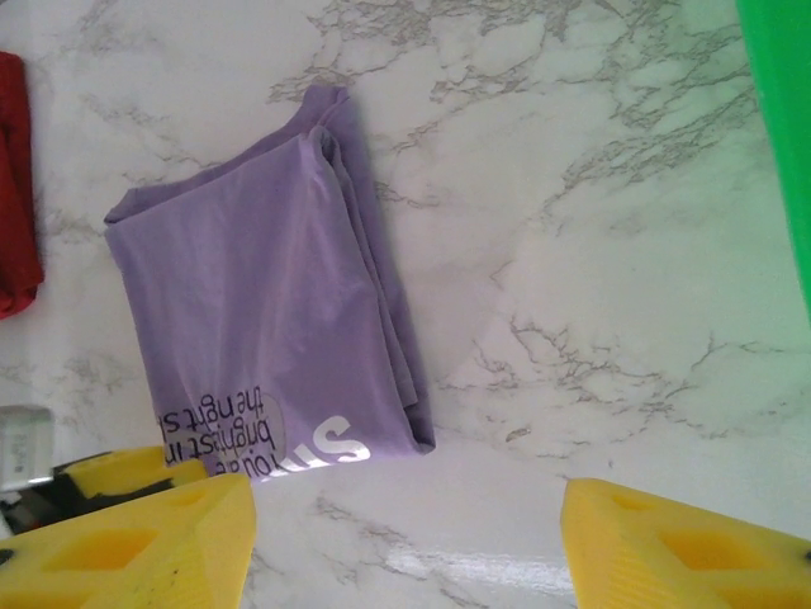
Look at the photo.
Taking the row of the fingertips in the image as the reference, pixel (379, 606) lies below it.
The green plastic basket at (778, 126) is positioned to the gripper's right.
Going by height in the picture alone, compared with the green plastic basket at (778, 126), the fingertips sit lower.
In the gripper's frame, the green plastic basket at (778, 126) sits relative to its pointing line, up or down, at 2.4 in up.
